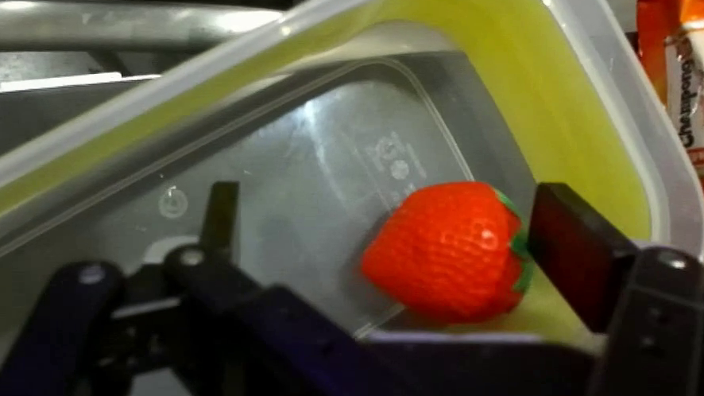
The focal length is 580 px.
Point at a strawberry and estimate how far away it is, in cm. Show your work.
Pixel: (446, 257)
Edge pixels: (397, 209), (520, 299)
Size in pixels = √((520 - 397)² + (299 - 209)²) = 152 px
Actual size ≈ 4.2 cm
Depth = focal length · actual size / size in pixels = 580 · 4.2 / 152 = 16.0 cm
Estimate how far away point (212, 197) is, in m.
0.146
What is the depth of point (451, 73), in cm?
20.9
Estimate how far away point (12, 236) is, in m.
0.183
